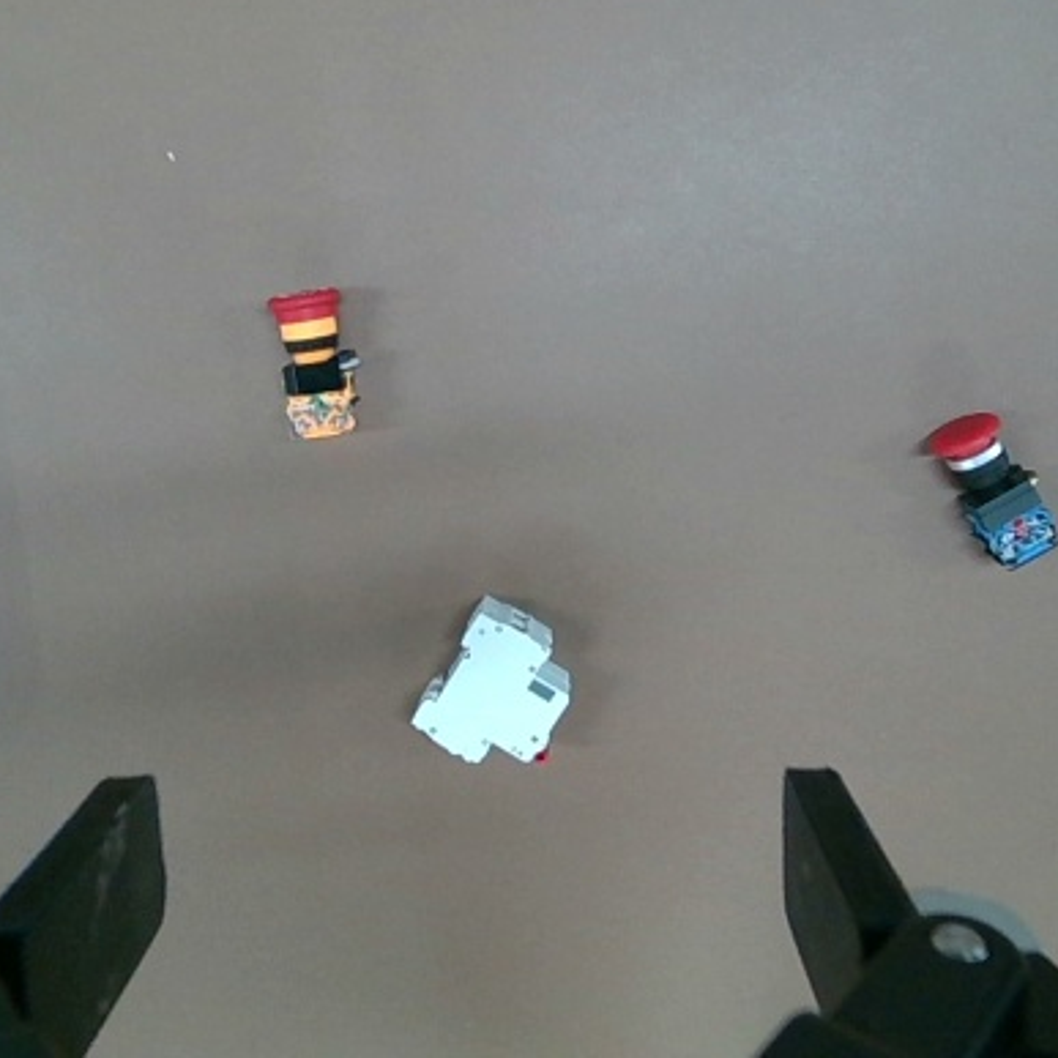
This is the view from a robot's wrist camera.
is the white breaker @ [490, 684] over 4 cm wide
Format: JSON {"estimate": true}
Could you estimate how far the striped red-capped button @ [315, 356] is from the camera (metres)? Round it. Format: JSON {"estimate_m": 0.55}
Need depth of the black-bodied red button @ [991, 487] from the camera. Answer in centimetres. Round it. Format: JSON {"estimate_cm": 55}
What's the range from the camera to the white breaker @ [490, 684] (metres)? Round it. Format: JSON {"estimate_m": 0.56}
